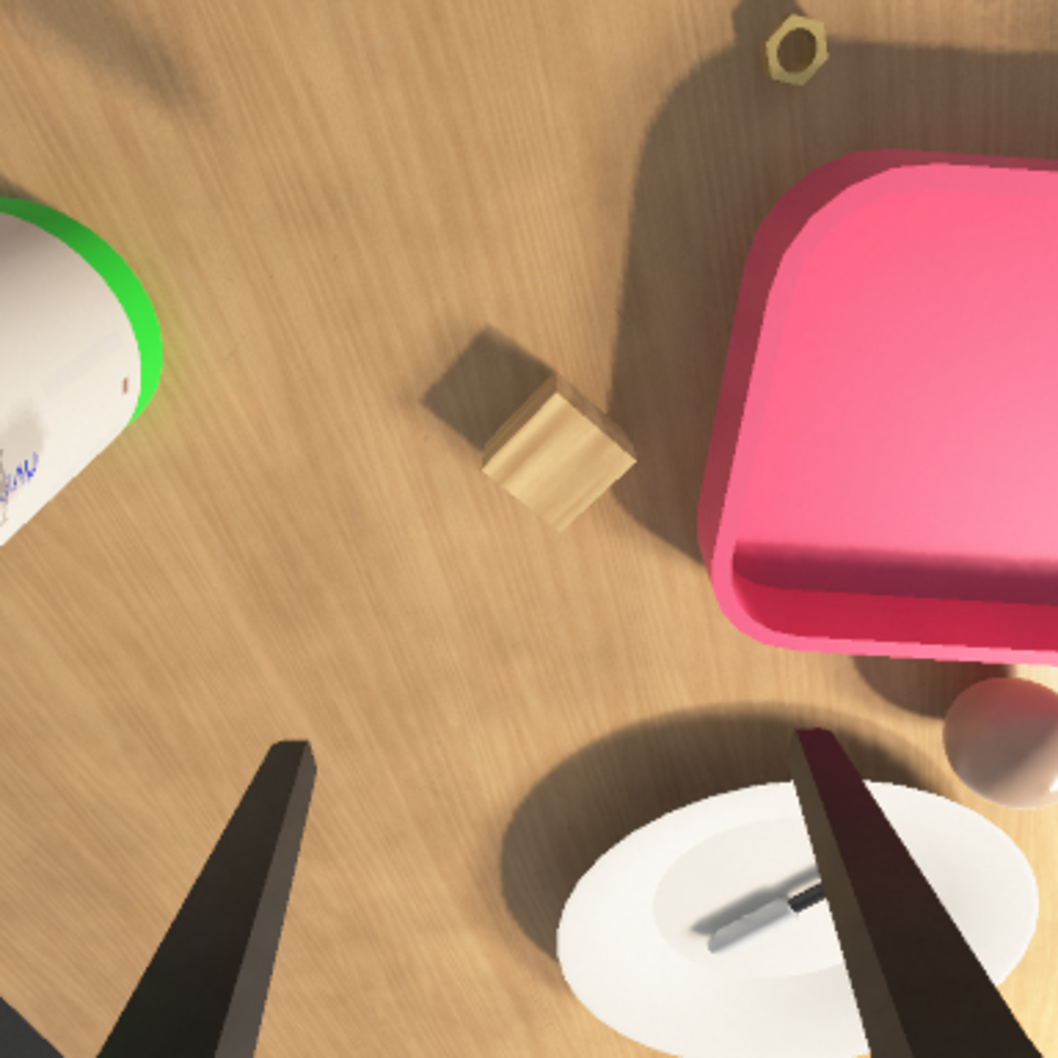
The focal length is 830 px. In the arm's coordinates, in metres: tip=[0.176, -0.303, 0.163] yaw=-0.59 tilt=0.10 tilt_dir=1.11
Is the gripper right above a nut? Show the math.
Nut: at (811, 59)
Where the gripper would land: (547, 495)
Offset right in the picture ≈ 0.063 m
Offset up in the picture ≈ 0.106 m
Picture right, in the arm's axes = (cos(yaw), sin(yaw)) = (cos(-0.59), sin(-0.59)) = (0.831, -0.556)
Picture up, in the arm's axes = (-sin(yaw), cos(yaw)) = (0.556, 0.831)
Move = offset right × picture right + offset up × picture up = 0.063 × (0.831, -0.556) + 0.106 × (0.556, 0.831) = (0.111, 0.053) m
New position = tip + move = (0.176, -0.303) + (0.111, 0.053) = (0.287, -0.250) m
Length of the move = √(0.111² + 0.053²) = 0.123 m
Lined up (within 0.02 m)? 0.123 ≥ 0.02, so no
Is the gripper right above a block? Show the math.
Block: at (557, 453)
Where the gripper would land: (547, 495)
Offset right in the picture ≈ 0.003 m
Offset up in the picture ≈ 0.013 m
Picture right, in the arm's axes = (cos(yaw), sin(yaw)) = (cos(-0.59), sin(-0.59)) = (0.831, -0.556)
Picture up, in the arm's axes = (-sin(yaw), cos(yaw)) = (0.556, 0.831)
Move = offset right × picture right + offset up × picture up = 0.003 × (0.831, -0.556) + 0.013 × (0.556, 0.831) = (0.010, 0.009) m
New position = tip + move = (0.176, -0.303) + (0.010, 0.009) = (0.186, -0.294) m
Length of the move = √(0.010² + 0.009²) = 0.013 m
Lined up (within 0.02 m)? 0.013 < 0.02, so yes
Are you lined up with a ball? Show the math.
Ball: at (1018, 742)
Where the gripper would land: (547, 495)
Offset right in the picture ≈ 0.144 m
Offset up in the picture ≈ -0.082 m
Picture right, in the arm's axes = (cos(yaw), sin(yaw)) = (cos(-0.59), sin(-0.59)) = (0.831, -0.556)
Picture up, in the arm's axes = (-sin(yaw), cos(yaw)) = (0.556, 0.831)
Move = offset right × picture right + offset up × picture up = 0.144 × (0.831, -0.556) + (-0.082) × (0.556, 0.831) = (0.074, -0.148) m
New position = tip + move = (0.176, -0.303) + (0.074, -0.148) = (0.250, -0.451) m
Length of the move = √(0.074² + (-0.148)²) = 0.165 m
Lined up (within 0.02 m)? 0.165 ≥ 0.02, so no
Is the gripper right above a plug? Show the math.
Plug: at (764, 921)
Where the gripper would land: (547, 495)
Offset right in the picture ≈ 0.085 m
Offset up in the picture ≈ -0.206 m
Picture right, in the arm's axes = (cos(yaw), sin(yaw)) = (cos(-0.59), sin(-0.59)) = (0.831, -0.556)
Picture up, in the arm's axes = (-sin(yaw), cos(yaw)) = (0.556, 0.831)
Move = offset right × picture right + offset up × picture up = 0.085 × (0.831, -0.556) + (-0.206) × (0.556, 0.831) = (-0.044, -0.218) m
New position = tip + move = (0.176, -0.303) + (-0.044, -0.218) = (0.132, -0.521) m
Length of the move = √((-0.044)² + (-0.218)²) = 0.222 m
Lined up (within 0.02 m)? 0.222 ≥ 0.02, so no
